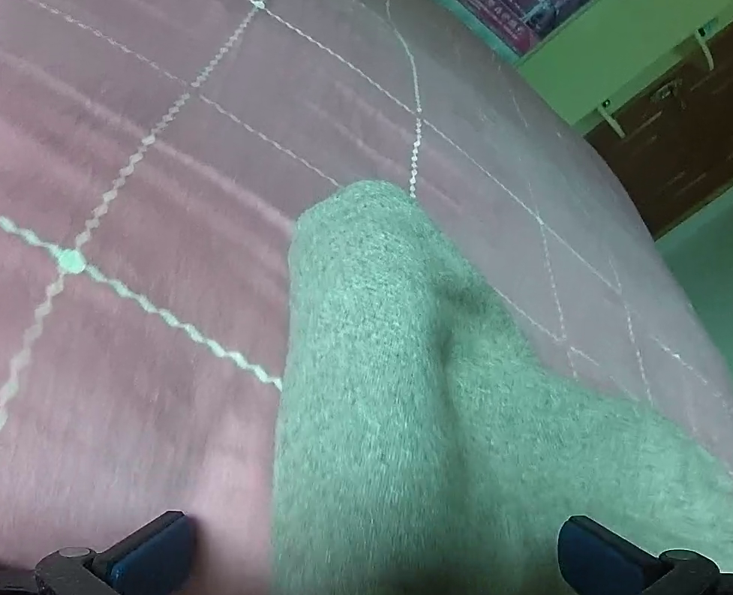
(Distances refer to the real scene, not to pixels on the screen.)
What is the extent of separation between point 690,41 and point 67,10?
83.71 inches

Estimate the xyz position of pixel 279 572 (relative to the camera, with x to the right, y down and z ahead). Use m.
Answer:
(-0.023, 0.068, 0.129)

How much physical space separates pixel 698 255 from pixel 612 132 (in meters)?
0.862

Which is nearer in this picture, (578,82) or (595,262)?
(595,262)

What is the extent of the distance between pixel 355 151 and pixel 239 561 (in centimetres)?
25.9

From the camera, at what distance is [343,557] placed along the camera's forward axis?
0.410 feet

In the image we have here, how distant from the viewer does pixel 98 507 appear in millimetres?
119

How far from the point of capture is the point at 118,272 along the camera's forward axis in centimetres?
16.6

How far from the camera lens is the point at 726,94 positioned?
214.3cm

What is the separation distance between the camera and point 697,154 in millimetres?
2395

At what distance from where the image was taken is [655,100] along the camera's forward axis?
2.200 m

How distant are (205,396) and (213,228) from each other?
74 mm

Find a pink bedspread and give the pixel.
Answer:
(3,205)

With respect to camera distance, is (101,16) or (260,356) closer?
(260,356)

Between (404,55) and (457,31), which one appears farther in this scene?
(457,31)

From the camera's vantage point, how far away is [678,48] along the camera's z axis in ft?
5.956

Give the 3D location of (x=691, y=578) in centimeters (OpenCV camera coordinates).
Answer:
(5.7, 4.7, 7.7)

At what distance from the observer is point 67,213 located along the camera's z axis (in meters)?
0.165
